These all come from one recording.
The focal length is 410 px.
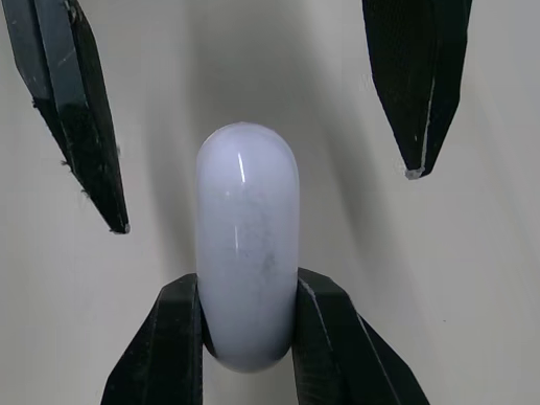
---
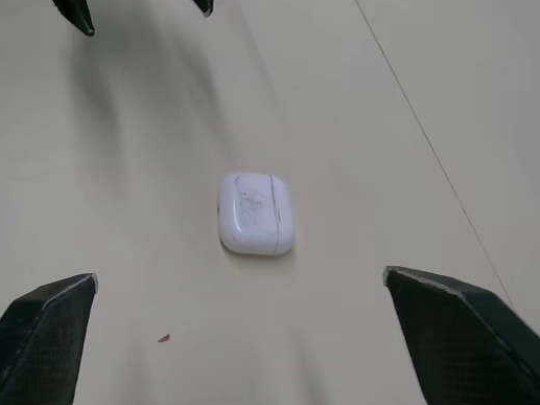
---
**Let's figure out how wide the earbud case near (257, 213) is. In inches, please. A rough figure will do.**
Approx. 2 inches

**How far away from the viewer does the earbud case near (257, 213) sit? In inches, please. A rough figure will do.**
Approx. 9 inches

